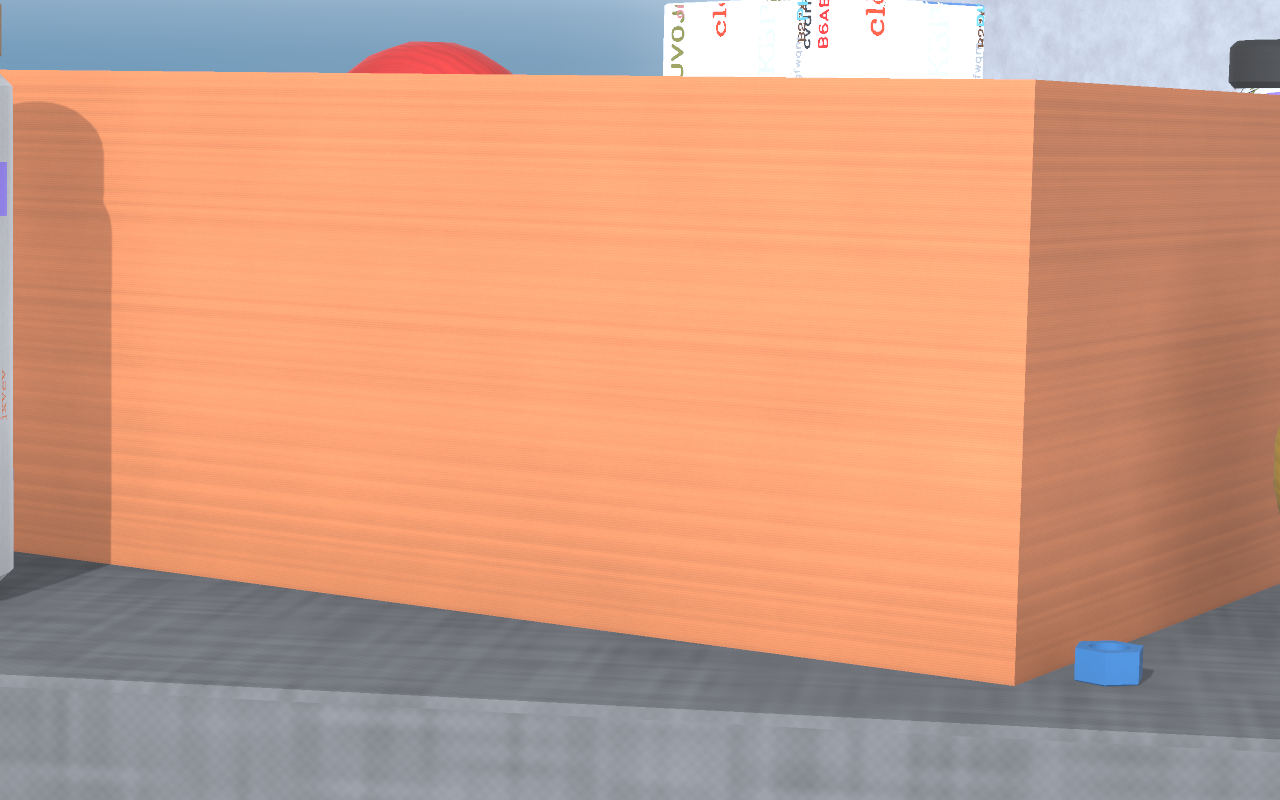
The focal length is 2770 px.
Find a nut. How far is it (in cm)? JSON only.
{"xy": [1108, 663], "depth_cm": 55.2}
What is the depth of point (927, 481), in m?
0.558
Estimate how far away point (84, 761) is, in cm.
53.9
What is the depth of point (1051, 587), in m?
0.564
